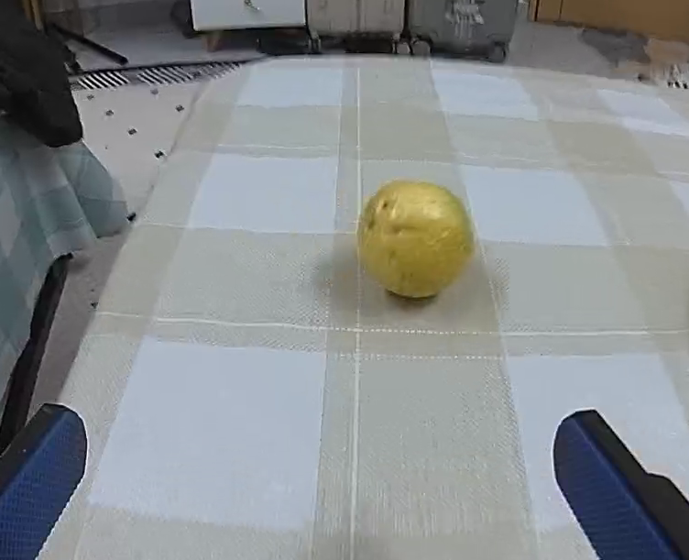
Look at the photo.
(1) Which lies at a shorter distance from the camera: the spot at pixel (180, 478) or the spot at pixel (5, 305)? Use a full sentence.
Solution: The nearer to the camera, of the spot at pixel (180, 478) and the spot at pixel (5, 305), is the spot at pixel (180, 478).
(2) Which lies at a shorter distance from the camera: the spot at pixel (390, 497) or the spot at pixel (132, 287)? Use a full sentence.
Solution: The nearer to the camera, of the spot at pixel (390, 497) and the spot at pixel (132, 287), is the spot at pixel (390, 497).
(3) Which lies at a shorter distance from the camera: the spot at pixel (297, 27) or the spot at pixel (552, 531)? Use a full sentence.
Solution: The nearer to the camera, of the spot at pixel (297, 27) and the spot at pixel (552, 531), is the spot at pixel (552, 531).
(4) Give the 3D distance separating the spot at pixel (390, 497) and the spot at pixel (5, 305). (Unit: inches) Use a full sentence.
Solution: The Euclidean distance from the spot at pixel (390, 497) to the spot at pixel (5, 305) measures 31.1 in.
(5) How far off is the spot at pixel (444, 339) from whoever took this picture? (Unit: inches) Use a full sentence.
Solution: The scene depth at the spot at pixel (444, 339) is 10.7 in.
